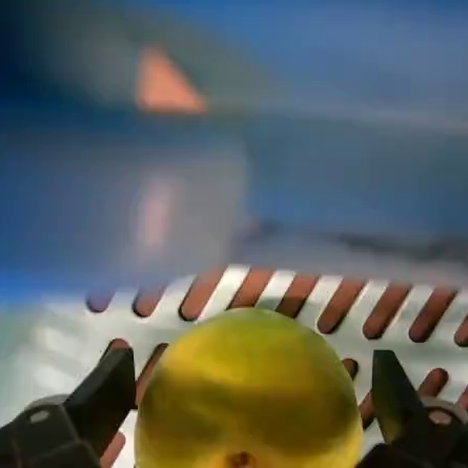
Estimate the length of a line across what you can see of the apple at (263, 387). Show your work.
Real span ≈ 7.0 cm
Edges: (147, 387), (352, 387)
Apparent span = 352 - 147 = 205 px
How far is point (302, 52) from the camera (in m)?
0.18
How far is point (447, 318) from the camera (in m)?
0.19
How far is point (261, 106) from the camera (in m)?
0.18
